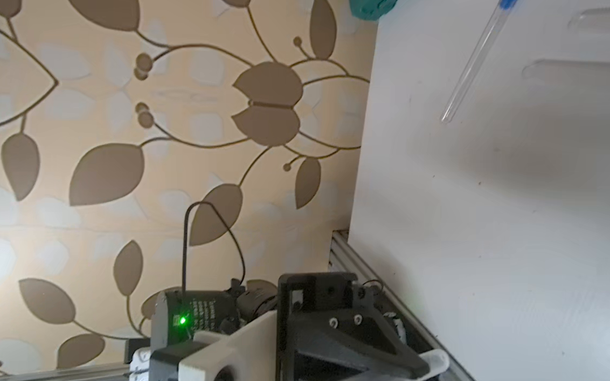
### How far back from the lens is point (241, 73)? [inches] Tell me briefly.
Around 27.4 in.

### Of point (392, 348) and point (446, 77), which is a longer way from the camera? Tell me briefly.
I think point (446, 77).

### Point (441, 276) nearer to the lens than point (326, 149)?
yes

